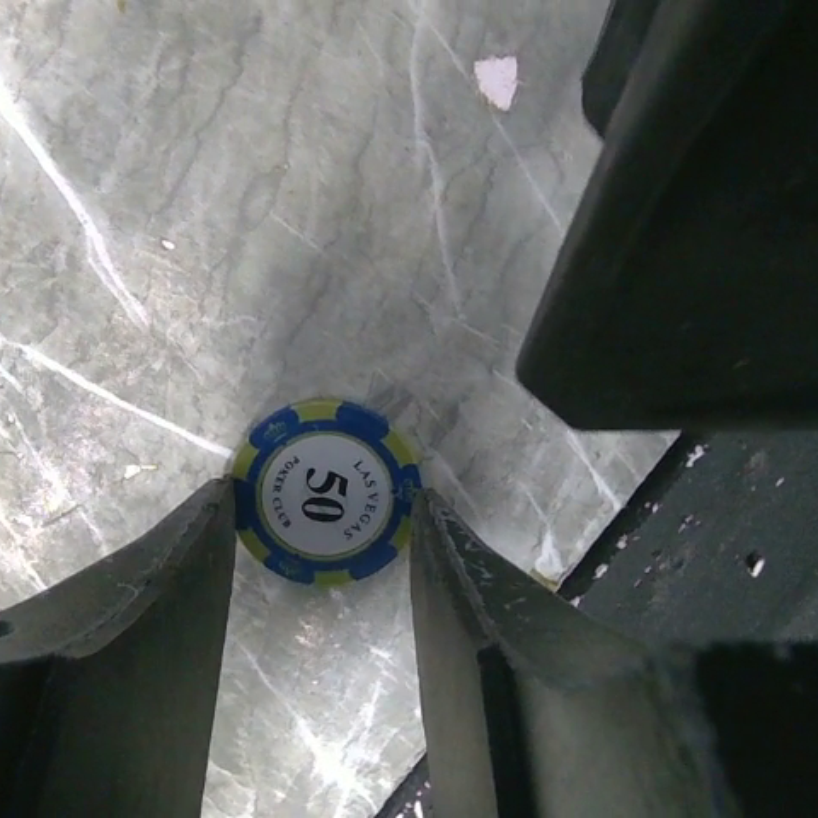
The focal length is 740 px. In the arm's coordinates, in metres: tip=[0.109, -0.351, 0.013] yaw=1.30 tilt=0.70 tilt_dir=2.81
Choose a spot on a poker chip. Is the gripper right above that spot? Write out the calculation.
Poker chip: pixel (328, 472)
Going straight down, the gripper lands at: (324, 499)
Offset right in the image ~ 0.000 m
Offset up in the image ~ 0.006 m
Image right, in the arm's axes = (cos(yaw), sin(yaw)) = (cos(1.30), sin(1.30)) = (0.267, 0.964)
Image up, in the arm's axes = (-sin(yaw), cos(yaw)) = (-0.964, 0.267)
Move = offset right * image right + offset up * image up = 0.000 * (0.267, 0.964) + 0.006 * (-0.964, 0.267) = (-0.006, 0.002) m
New position = tip + move = (0.109, -0.351) + (-0.006, 0.002) = (0.103, -0.349) m
Length of the move = sqrt((-0.006)**2 + 0.002**2) = 0.006 m
Lined up (within 0.02 m)? 0.006 < 0.02, so yes
